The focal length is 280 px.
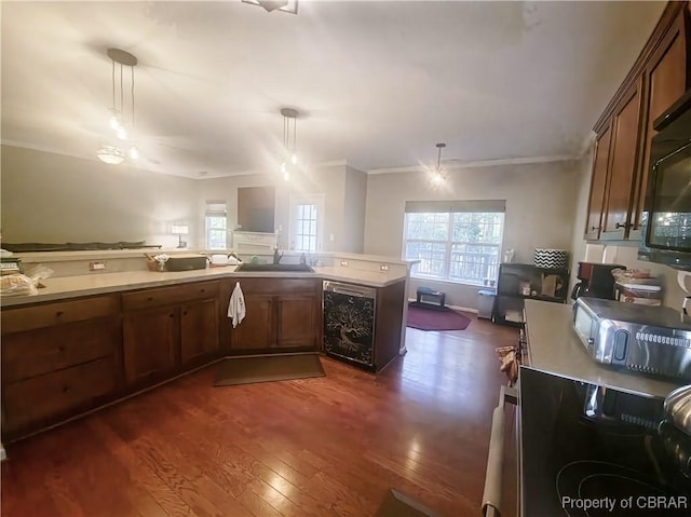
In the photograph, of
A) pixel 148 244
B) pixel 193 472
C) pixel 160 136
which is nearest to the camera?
pixel 193 472

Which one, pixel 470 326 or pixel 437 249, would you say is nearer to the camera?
pixel 470 326

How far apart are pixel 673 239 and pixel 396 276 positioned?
2.07 metres

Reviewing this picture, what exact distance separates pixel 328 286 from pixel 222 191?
5.51 metres

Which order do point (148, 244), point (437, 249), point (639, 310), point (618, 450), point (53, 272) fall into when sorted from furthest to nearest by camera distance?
point (148, 244) → point (437, 249) → point (53, 272) → point (639, 310) → point (618, 450)

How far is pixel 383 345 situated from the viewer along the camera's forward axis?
110 inches

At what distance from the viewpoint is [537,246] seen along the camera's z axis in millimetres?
4434

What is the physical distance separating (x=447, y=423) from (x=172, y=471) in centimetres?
180

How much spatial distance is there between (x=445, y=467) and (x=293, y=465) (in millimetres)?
908

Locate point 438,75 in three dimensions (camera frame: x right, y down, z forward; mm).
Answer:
(725, -1425, 2146)

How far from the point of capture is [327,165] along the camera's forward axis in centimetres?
529

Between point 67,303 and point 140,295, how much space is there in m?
0.41

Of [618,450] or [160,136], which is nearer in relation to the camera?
[618,450]

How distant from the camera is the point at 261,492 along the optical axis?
1.45 metres

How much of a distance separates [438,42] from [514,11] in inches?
16.8

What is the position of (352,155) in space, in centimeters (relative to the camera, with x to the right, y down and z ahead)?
(12, -175, 471)

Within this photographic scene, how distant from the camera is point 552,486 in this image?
0.55 metres

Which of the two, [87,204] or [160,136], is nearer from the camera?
[160,136]

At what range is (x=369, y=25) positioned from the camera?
65.8 inches

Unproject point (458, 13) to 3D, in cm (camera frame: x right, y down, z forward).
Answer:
(63, -136, 154)

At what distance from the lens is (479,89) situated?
2328 millimetres

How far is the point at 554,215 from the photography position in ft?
14.0

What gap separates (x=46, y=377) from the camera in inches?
68.9
